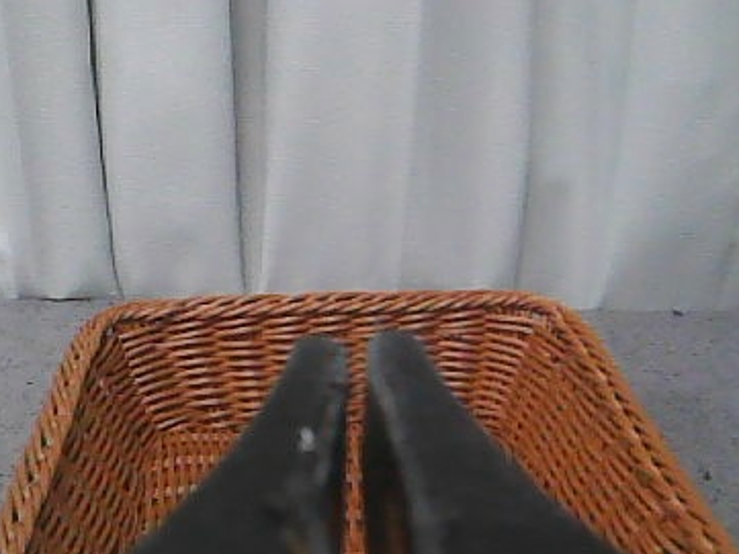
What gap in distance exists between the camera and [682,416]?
1.844 feet

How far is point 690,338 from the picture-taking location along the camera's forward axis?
0.65 metres

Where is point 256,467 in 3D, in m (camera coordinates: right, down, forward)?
(-0.009, 0.015, 0.083)

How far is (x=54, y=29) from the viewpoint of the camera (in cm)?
58.0

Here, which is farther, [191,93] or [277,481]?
[191,93]

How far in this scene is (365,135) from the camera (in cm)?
62.4

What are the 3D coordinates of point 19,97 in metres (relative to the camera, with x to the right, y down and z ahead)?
(-0.209, -0.107, 0.592)

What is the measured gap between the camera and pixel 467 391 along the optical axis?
1.716 feet

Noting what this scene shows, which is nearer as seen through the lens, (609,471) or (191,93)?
(609,471)

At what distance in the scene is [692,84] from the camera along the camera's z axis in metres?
0.60

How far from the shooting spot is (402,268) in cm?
66.9

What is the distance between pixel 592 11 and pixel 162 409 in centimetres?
35.8

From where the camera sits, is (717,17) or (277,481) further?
(717,17)

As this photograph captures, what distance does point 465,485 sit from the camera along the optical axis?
8.0cm

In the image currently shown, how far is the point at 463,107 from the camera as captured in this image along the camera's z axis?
625 mm

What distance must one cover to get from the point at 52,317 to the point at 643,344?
0.37 metres

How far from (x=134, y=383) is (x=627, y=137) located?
1.102ft

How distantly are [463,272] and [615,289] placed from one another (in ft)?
0.33

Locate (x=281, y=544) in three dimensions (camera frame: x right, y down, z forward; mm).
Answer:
(-6, 18, 71)

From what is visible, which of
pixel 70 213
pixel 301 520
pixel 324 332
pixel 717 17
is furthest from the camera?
pixel 70 213

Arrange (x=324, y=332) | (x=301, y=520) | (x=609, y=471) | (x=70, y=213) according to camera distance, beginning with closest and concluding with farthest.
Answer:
(x=301, y=520) < (x=609, y=471) < (x=324, y=332) < (x=70, y=213)

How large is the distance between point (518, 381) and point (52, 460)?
22.9cm

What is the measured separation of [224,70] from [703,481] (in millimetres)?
345
